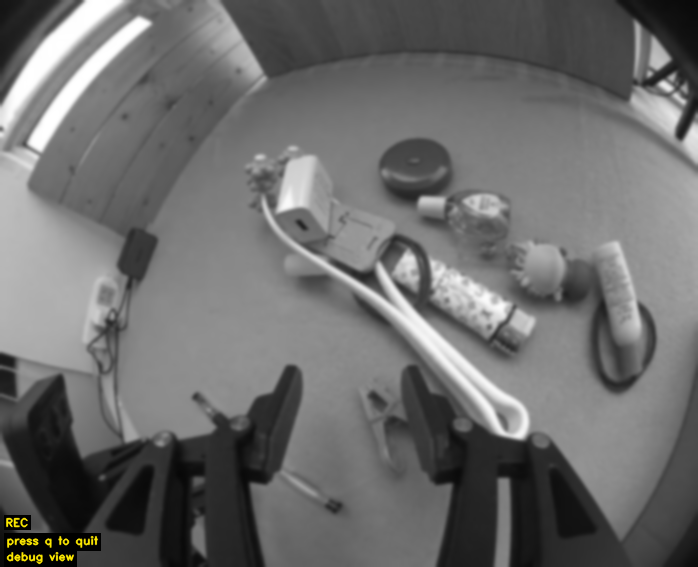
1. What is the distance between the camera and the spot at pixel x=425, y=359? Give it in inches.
5.0 inches
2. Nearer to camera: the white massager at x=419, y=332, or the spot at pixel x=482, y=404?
the spot at pixel x=482, y=404
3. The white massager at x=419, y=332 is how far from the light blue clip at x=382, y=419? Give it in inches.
1.9 inches
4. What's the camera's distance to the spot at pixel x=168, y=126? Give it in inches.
11.2 inches
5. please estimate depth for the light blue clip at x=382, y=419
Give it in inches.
4.9 inches
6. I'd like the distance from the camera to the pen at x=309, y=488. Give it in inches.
5.4 inches
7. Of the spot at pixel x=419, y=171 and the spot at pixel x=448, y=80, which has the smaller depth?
the spot at pixel x=419, y=171
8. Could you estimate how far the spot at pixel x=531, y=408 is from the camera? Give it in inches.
4.2 inches
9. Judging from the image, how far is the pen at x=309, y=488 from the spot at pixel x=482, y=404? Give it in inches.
4.5 inches
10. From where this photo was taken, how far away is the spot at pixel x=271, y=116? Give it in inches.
10.7 inches
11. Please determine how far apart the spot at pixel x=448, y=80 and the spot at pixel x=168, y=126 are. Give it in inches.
15.9 inches
